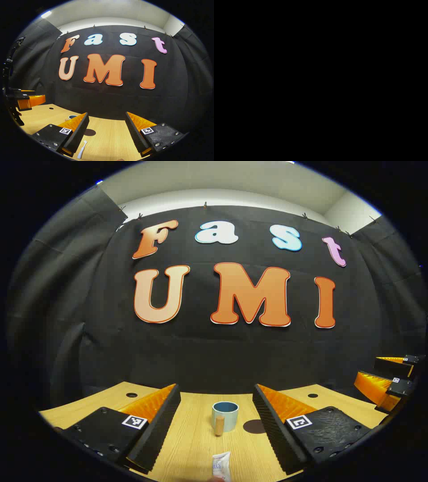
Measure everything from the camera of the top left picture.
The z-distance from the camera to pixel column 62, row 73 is 708 mm.
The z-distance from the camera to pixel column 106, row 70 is 602 mm.
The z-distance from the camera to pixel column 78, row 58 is 674 mm.
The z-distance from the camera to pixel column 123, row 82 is 572 mm.
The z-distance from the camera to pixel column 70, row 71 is 681 mm.
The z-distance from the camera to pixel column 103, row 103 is 600 mm.
